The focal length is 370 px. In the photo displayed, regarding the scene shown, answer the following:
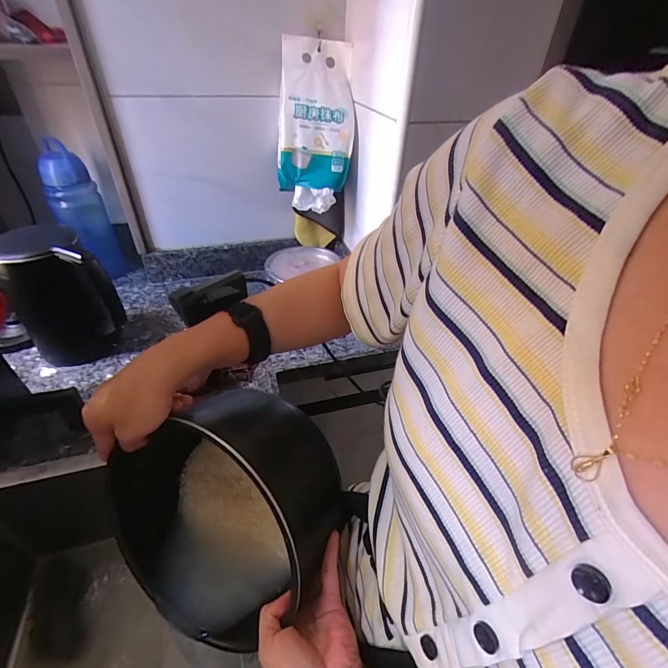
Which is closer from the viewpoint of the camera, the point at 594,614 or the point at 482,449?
the point at 594,614

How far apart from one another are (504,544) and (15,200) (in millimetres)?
1114

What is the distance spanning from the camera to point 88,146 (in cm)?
89.2

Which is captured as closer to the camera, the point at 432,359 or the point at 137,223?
the point at 432,359

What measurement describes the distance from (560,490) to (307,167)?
29.44 inches

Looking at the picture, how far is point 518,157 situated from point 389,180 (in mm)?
769

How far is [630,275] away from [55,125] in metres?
1.107

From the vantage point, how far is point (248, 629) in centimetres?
35.3

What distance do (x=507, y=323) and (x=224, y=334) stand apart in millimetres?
240

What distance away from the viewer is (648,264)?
0.136m

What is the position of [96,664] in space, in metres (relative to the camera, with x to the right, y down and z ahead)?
(-0.337, 0.469, 0.524)

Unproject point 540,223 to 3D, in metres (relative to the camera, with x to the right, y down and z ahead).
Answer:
(0.094, -0.051, 0.169)

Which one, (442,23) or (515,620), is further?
(442,23)

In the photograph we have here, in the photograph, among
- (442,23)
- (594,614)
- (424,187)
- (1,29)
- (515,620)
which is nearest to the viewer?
(594,614)

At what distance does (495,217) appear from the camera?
182mm

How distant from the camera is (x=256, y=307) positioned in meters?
0.364

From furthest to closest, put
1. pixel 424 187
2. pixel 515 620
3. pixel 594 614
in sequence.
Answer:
pixel 424 187
pixel 515 620
pixel 594 614

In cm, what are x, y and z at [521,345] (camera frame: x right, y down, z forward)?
(8.6, 0.5, 17.0)

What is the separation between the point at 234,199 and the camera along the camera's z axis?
0.936 m

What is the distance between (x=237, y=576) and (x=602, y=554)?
38.6 centimetres

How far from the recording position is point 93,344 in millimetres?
696

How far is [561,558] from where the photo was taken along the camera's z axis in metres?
0.148

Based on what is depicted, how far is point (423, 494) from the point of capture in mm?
209
